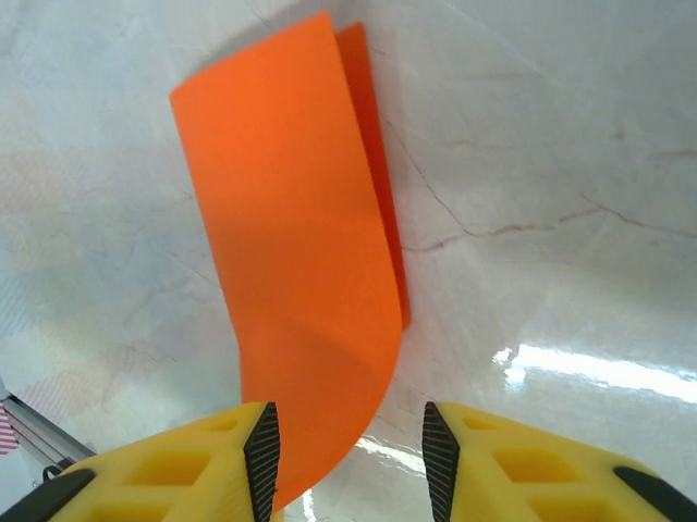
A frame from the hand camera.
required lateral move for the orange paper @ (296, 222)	left
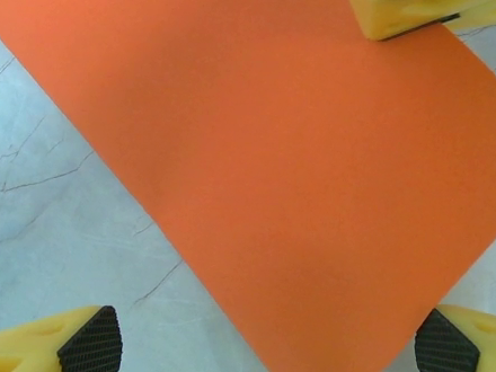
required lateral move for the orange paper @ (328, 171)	right
